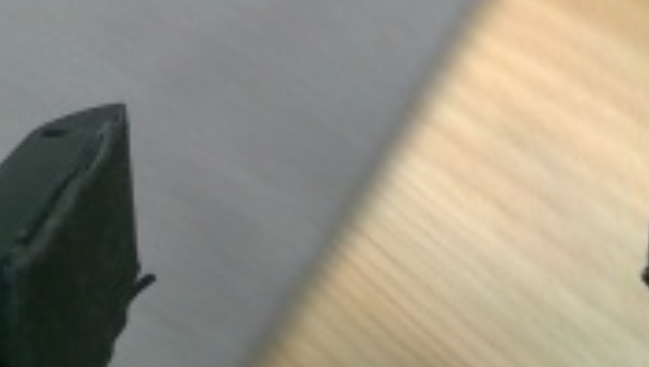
Input: For this image, determine the depth of the spot at column 127, row 68.
1. 226 millimetres
2. 320 millimetres
3. 160 millimetres
Output: 3
Input: For this image, determine the depth of the spot at column 543, row 242.
1. 153 millimetres
2. 330 millimetres
3. 71 millimetres
4. 711 millimetres
Output: 1
Input: For this image, determine the depth of the spot at column 446, row 187.
1. 77 millimetres
2. 38 millimetres
3. 157 millimetres
Output: 3
Input: For this image, determine the depth of the spot at column 168, row 94.
1. 158 millimetres
2. 72 millimetres
3. 348 millimetres
Output: 1
Input: For this image, determine the depth of the spot at column 320, row 79.
1. 161 millimetres
2. 76 millimetres
3. 341 millimetres
4. 36 millimetres
Output: 1
Input: For this image, determine the depth of the spot at column 450, row 20.
1. 167 millimetres
2. 284 millimetres
Output: 1
Input: Please determine how far apart the spot at column 446, row 187 and the spot at column 372, row 9 are.
1. 59 millimetres
2. 28 millimetres
3. 86 millimetres
4. 41 millimetres
Output: 4
Input: Give the depth of the spot at column 372, row 9 relative to the camera.
1. 167 millimetres
2. 311 millimetres
Output: 1
